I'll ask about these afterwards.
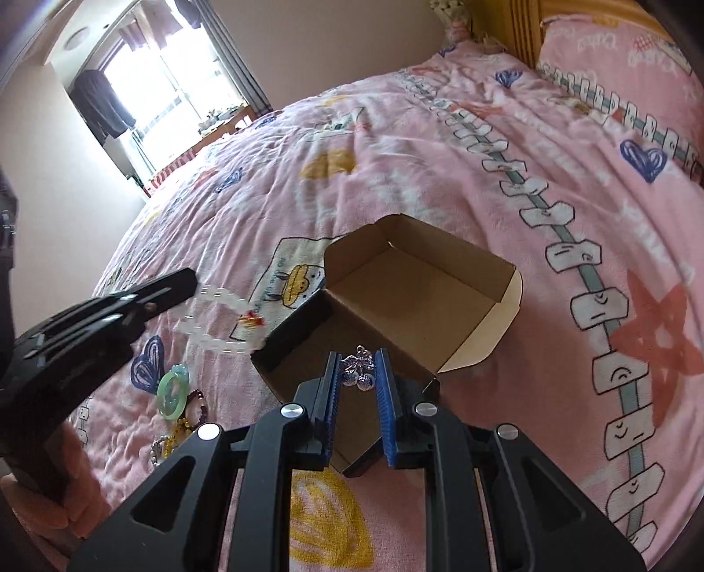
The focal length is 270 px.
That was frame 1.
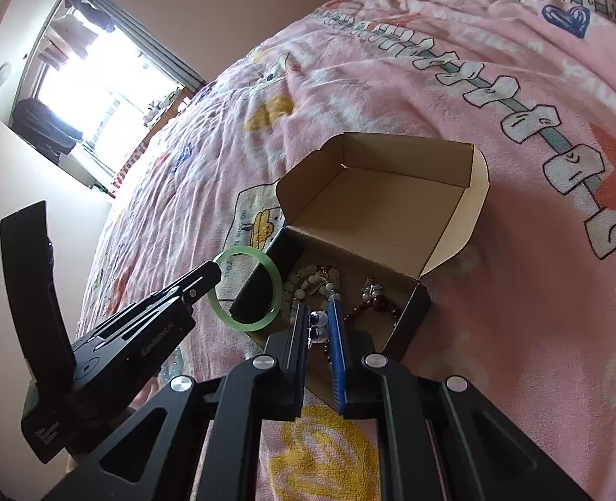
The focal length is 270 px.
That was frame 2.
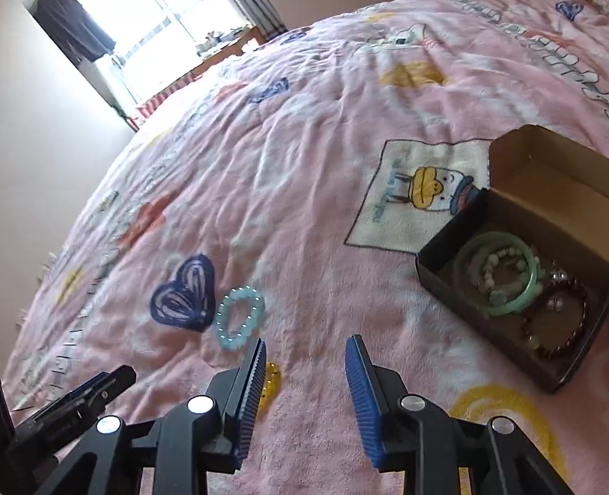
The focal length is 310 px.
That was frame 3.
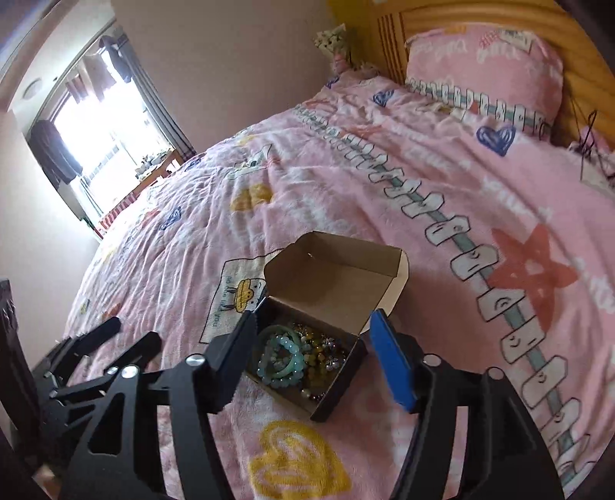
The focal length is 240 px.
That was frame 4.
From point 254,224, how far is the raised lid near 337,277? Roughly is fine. ~26cm
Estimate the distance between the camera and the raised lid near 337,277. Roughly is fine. Looks like 32cm.
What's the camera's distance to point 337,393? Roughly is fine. 22cm or so.
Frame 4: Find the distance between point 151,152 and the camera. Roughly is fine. The camera is 201cm from point 151,152.
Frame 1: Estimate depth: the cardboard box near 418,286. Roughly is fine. 26cm from the camera.
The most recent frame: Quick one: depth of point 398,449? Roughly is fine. Its depth is about 16cm.
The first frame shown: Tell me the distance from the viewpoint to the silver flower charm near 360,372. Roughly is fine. Around 12cm.
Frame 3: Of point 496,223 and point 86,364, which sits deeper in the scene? The farther one is point 86,364.
